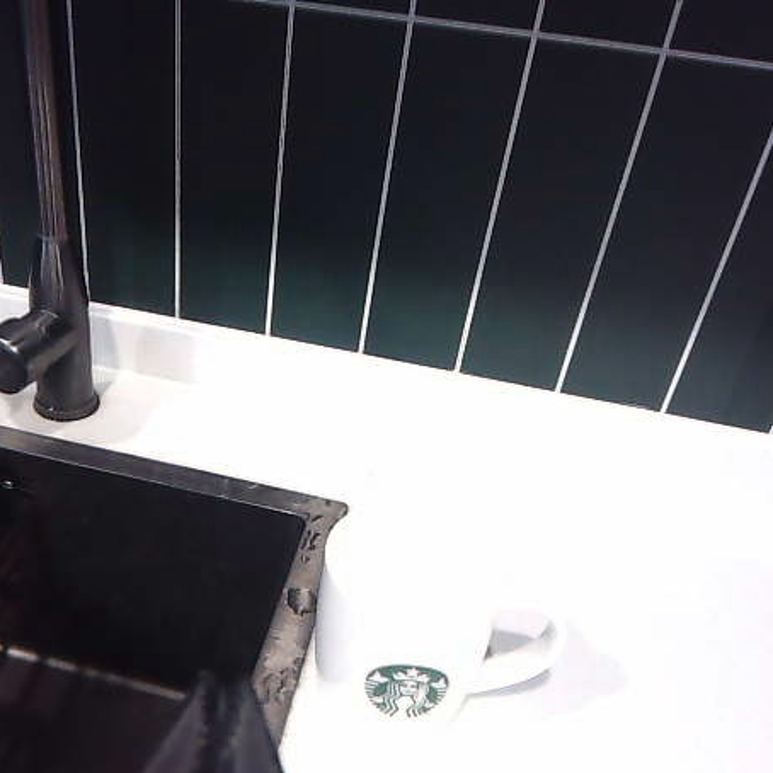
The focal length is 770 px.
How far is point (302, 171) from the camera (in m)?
0.556
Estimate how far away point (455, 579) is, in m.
0.373
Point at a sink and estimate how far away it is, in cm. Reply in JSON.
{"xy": [160, 562], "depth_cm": 57.0}
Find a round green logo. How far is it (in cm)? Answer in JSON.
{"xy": [407, 688], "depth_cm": 36.2}
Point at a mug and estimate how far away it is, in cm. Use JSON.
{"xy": [407, 641], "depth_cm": 34.4}
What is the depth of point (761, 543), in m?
0.555
